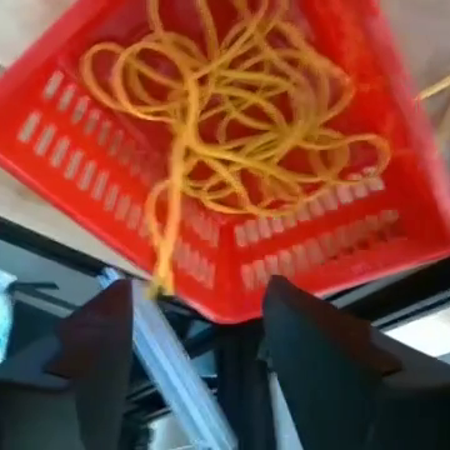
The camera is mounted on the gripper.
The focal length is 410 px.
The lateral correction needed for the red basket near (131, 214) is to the left.
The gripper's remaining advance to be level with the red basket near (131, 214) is 7 centimetres.
